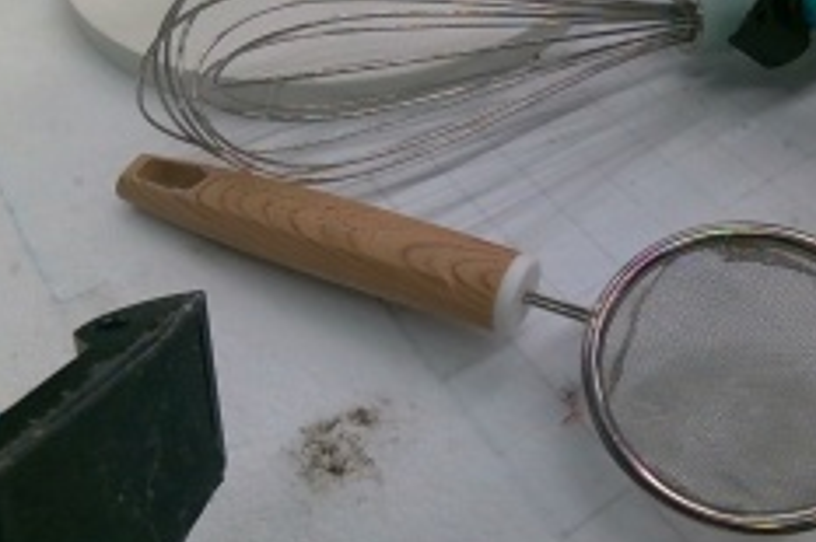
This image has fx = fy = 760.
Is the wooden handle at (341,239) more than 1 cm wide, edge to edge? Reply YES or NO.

YES

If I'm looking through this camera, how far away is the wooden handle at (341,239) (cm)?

18.7 cm

